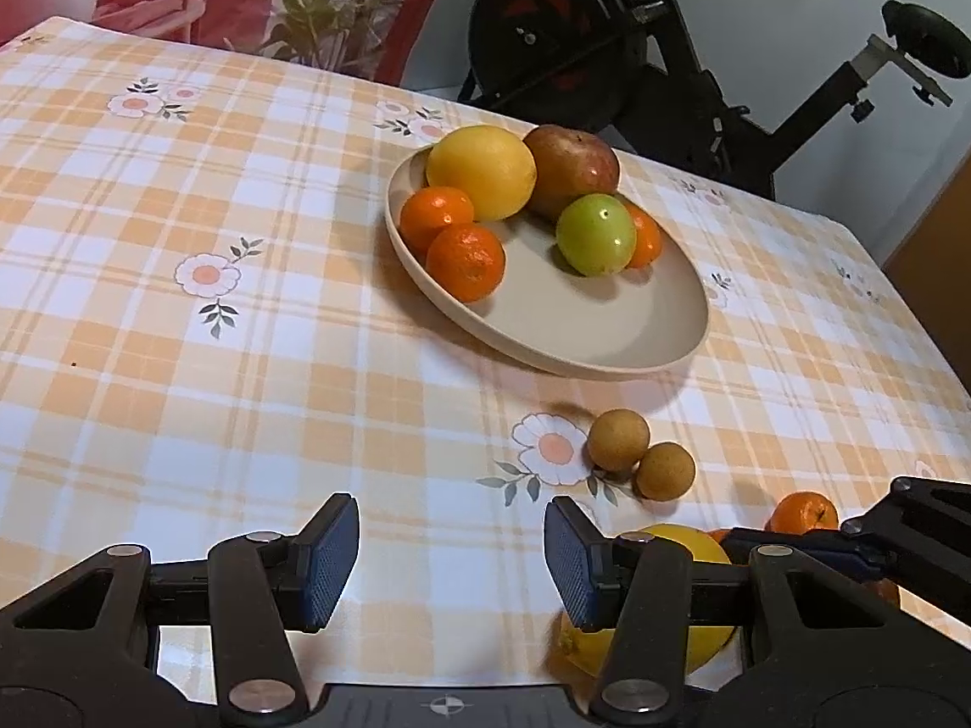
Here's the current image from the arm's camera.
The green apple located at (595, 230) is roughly 4.6 centimeters across.
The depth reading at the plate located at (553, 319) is 33.2 centimeters.
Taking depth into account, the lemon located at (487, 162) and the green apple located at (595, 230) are 7.1 centimeters apart.
